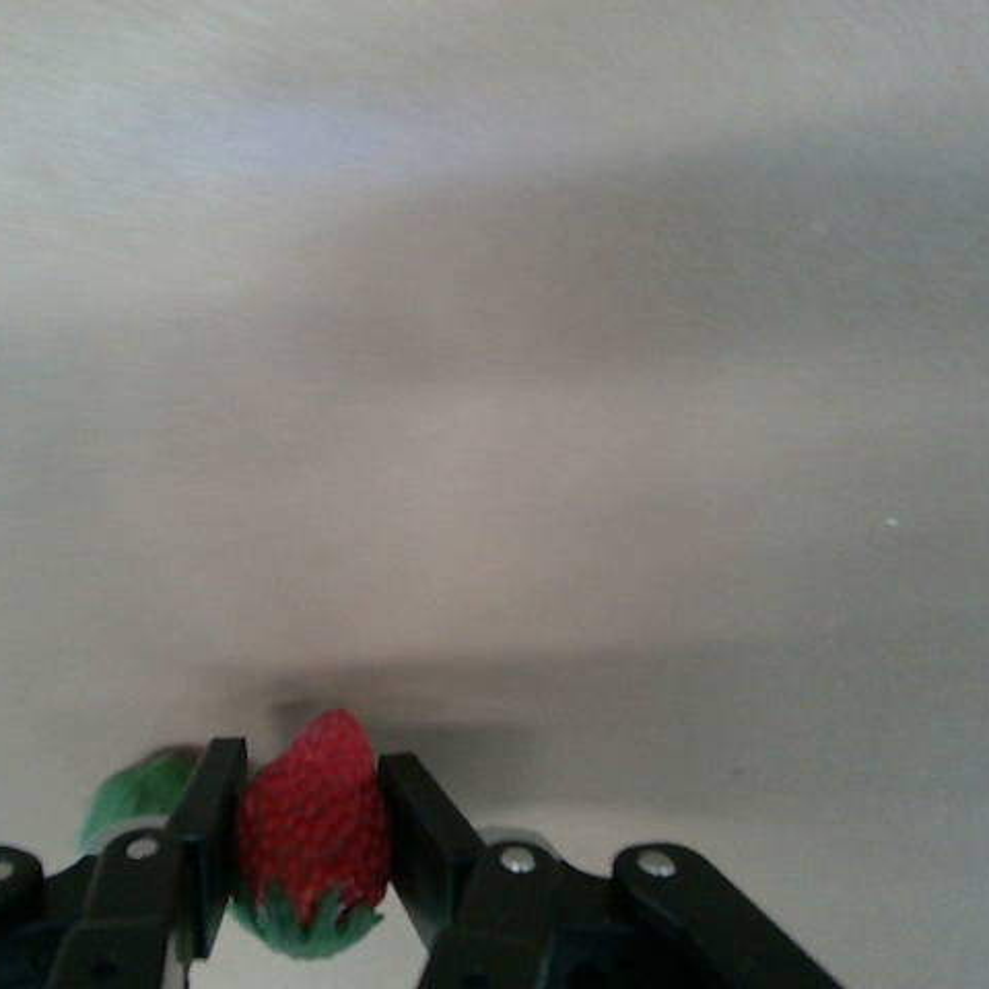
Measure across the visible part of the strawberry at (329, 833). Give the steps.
True span ≈ 2.6 cm
Opposite edges: (235, 833), (388, 833)
Span in the image = 388 - 235 = 153 px
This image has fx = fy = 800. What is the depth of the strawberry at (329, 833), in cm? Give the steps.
Depth = focal length * true span / span in the image = 800 * 2.6 / 153 = 13.6 cm
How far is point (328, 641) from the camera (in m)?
0.159
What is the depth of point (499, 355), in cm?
13.3
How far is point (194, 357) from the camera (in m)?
0.141
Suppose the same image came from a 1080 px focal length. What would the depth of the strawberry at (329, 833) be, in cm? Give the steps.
Depth = focal length * true span / span in the image = 1080 * 2.6 / 153 = 18.4 cm
